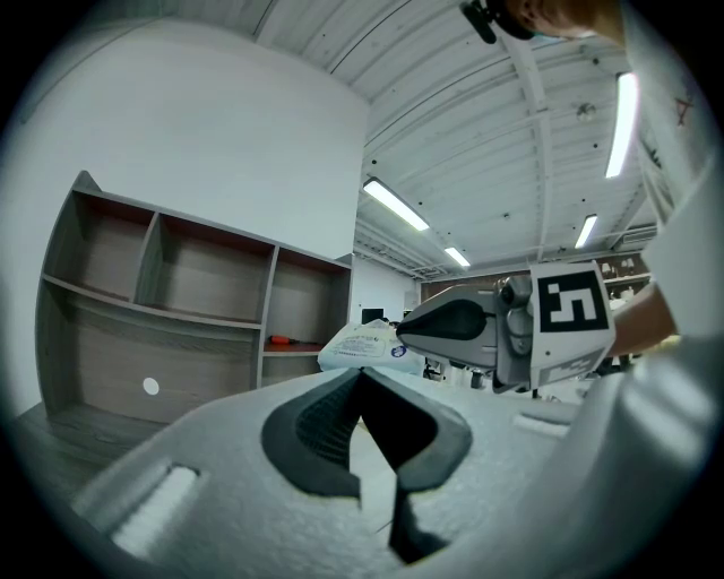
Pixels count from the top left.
- Please determine whether the surface at (x=210, y=207) is closer to the camera than the surface at (x=505, y=267).
- yes
- Please verify whether the lens is less than 9.1 cm from the pack near (x=365, y=346).
- no
- If you measured straight from the surface at (x=505, y=267) to the pack near (x=365, y=346) with a ruler, what would you get? Tell me briefly.
- As the crow flies, the surface at (x=505, y=267) to the pack near (x=365, y=346) is 531.6 cm.
- Tell me how much more distant the surface at (x=444, y=275) is than the surface at (x=398, y=143). Tell me briefly.
- The surface at (x=444, y=275) is farther from the camera than the surface at (x=398, y=143) by 360.3 cm.
- 50 cm: is the surface at (x=334, y=182) farther than that from the camera?
- yes
